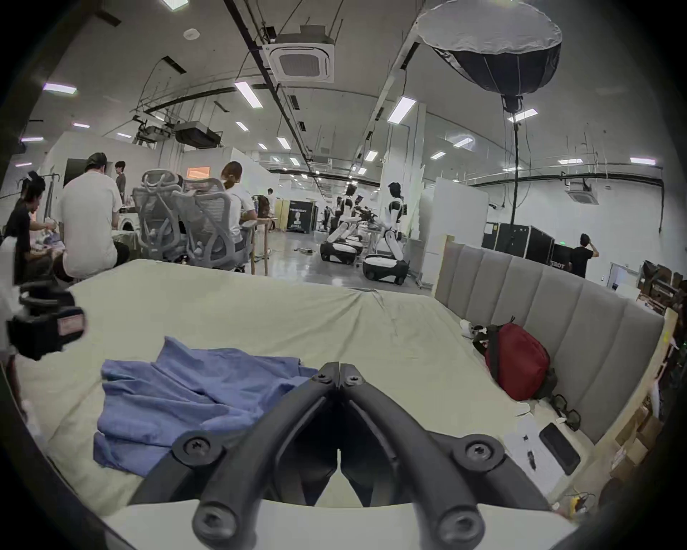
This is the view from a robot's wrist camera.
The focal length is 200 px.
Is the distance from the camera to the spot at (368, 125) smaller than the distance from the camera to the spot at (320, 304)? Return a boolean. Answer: False
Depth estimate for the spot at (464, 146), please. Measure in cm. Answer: 544.4 cm
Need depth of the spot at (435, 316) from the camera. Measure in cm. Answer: 85.6 cm
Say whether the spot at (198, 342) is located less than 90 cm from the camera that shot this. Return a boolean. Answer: True
